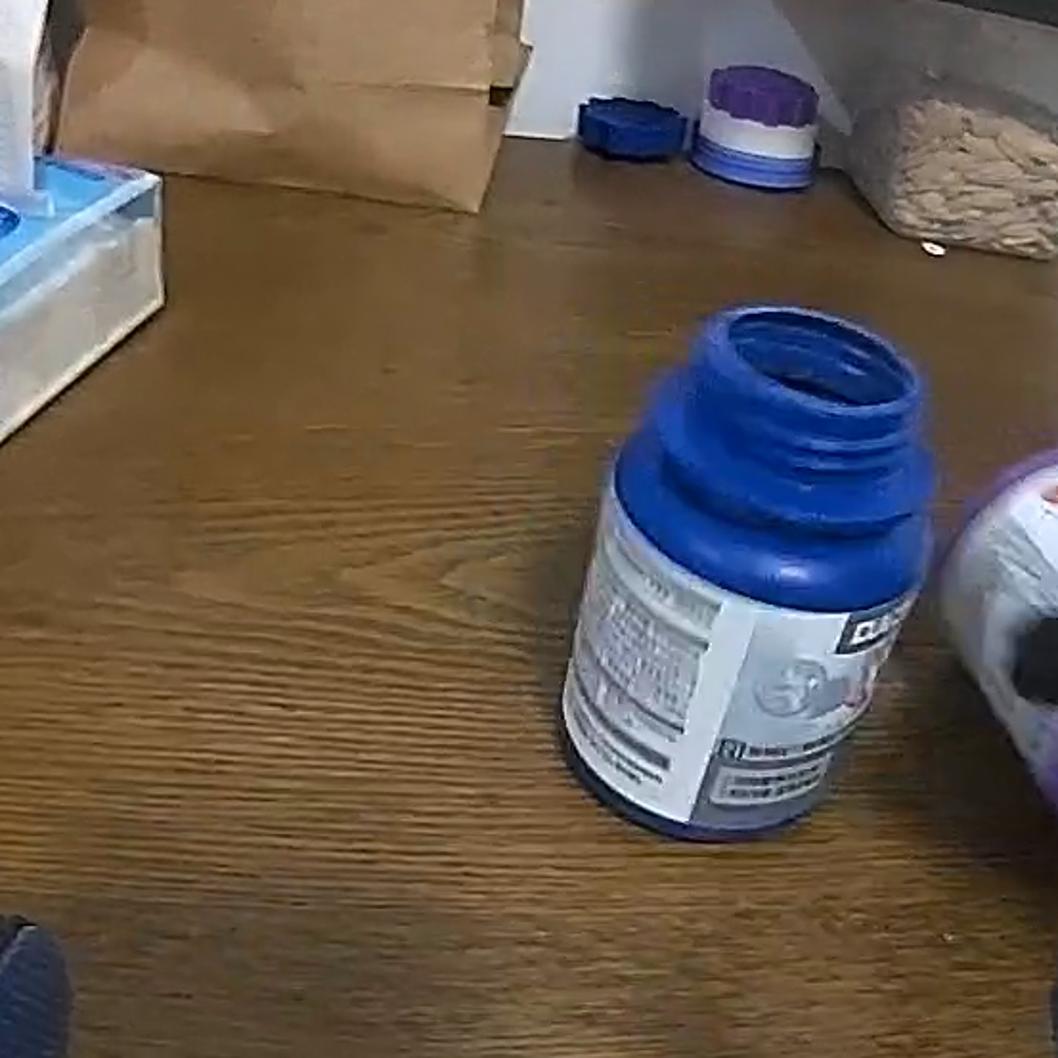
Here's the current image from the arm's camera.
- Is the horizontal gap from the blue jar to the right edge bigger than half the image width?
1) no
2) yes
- 1)
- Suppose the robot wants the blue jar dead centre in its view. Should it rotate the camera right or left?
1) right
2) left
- 1)
